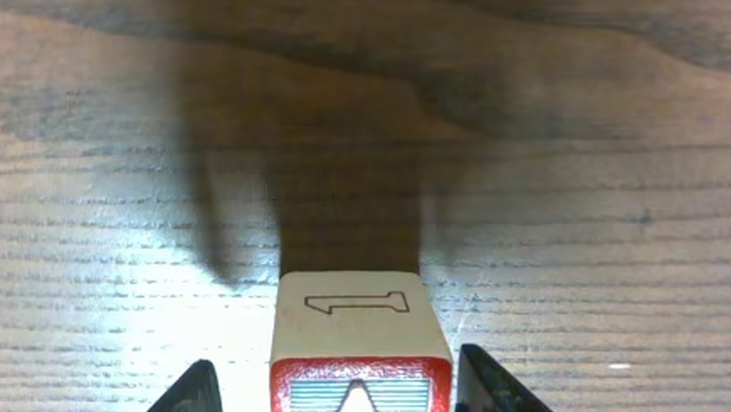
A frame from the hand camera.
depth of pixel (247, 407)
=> 4.9 inches
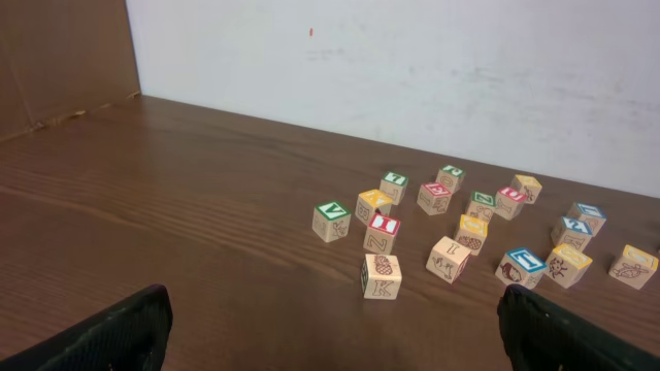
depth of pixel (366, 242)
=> 14.2 inches
